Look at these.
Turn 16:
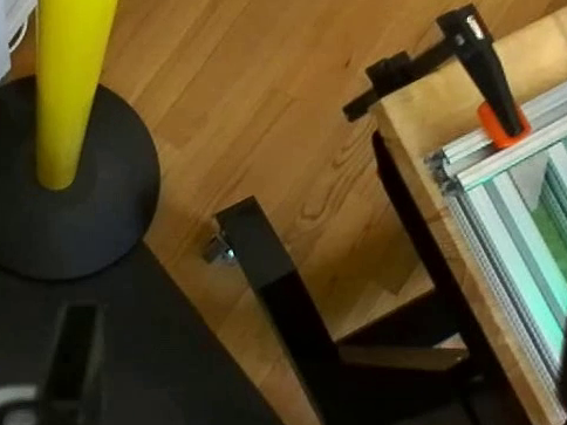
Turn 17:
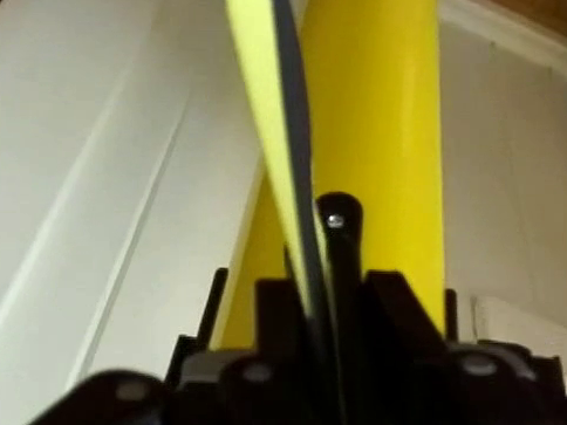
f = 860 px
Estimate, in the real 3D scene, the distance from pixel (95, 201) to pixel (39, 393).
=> 16.6 cm
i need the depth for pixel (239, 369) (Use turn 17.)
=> 12.8 cm
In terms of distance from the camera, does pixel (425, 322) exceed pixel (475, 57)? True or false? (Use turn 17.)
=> false
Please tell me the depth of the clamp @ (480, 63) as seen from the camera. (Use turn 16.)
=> 64.1 cm
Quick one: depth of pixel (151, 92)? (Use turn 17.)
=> 69.8 cm
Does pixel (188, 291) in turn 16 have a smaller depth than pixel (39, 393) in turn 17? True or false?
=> false
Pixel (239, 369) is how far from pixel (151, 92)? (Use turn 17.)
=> 59.2 cm
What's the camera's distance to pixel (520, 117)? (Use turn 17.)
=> 99.6 cm
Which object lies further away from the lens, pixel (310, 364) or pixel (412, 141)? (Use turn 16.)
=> pixel (310, 364)
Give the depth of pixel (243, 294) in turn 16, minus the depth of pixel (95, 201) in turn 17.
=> 91.0 cm
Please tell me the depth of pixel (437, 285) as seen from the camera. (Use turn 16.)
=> 77.8 cm
